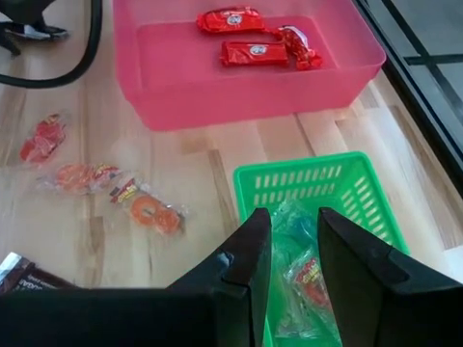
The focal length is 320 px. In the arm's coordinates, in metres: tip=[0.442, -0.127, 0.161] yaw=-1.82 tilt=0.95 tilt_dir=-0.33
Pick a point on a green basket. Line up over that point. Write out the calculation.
Green basket: pixel (350, 183)
Spot straight below the gripper: (262, 311)
Gap right in the picture: about 0.073 m
Gap up in the picture: about 0.100 m
Picture right, in the arm's axes = (cos(yaw), sin(yaw)) = (cos(-1.82), sin(-1.82)) = (-0.247, -0.969)
Picture up, in the arm's axes = (-sin(yaw), cos(yaw)) = (0.969, -0.247)
Move = gap right * picture right + gap up * picture up = 0.073 * (-0.247, -0.969) + 0.100 * (0.969, -0.247) = (0.079, -0.095) m
Goal = tip + move = (0.442, -0.127) + (0.079, -0.095) = (0.521, -0.222) m
Distance to move = sqrt(0.079^2 + (-0.095)^2) = 0.124 m
Already lined up (within 0.02 m)? 0.124 >= 0.02, so no
